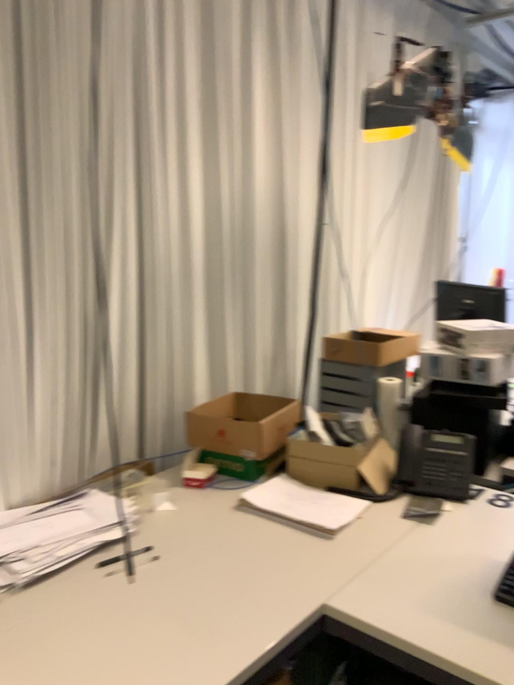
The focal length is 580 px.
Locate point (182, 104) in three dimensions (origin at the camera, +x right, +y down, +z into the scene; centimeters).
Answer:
(-27, -84, 204)

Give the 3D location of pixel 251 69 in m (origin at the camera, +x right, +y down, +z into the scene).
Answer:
(-0.03, -1.09, 2.32)

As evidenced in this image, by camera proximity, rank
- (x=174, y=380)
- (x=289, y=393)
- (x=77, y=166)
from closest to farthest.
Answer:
(x=77, y=166) < (x=174, y=380) < (x=289, y=393)

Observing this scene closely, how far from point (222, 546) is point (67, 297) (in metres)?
0.87

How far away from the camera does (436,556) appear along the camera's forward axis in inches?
53.7

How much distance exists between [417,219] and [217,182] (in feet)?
6.85

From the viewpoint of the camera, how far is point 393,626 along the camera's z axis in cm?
112

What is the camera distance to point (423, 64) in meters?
2.04

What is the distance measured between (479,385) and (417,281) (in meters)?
2.17

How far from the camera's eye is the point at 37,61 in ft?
5.25

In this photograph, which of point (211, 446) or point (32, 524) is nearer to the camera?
point (32, 524)

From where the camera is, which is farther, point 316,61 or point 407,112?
point 316,61

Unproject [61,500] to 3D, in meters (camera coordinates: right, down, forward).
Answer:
(-0.55, 0.45, 1.61)

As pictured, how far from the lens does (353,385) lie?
7.76 feet

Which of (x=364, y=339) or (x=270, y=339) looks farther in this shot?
(x=270, y=339)

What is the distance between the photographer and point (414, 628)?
111 cm

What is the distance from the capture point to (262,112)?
240 cm

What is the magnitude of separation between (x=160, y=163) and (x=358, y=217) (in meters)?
1.55

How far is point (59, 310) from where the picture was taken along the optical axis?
174 centimetres

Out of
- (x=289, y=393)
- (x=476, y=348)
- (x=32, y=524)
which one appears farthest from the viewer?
(x=289, y=393)

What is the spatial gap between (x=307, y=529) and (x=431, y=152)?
3100 millimetres

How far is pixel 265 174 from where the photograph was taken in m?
2.44

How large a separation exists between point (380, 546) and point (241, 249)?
137 cm
